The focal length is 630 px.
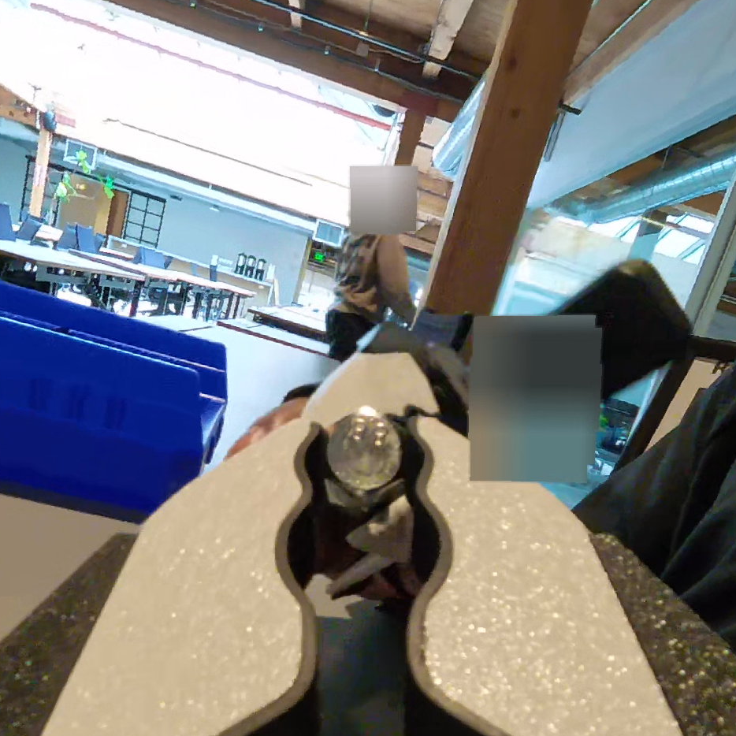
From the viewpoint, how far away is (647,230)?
516.6 cm

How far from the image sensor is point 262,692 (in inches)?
2.59

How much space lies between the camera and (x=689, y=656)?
72 mm

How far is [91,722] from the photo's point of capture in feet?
0.203

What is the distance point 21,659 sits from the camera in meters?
0.070

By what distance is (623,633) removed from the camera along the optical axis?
0.247ft

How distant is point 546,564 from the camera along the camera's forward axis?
3.44 inches

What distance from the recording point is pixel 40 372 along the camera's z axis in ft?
1.266
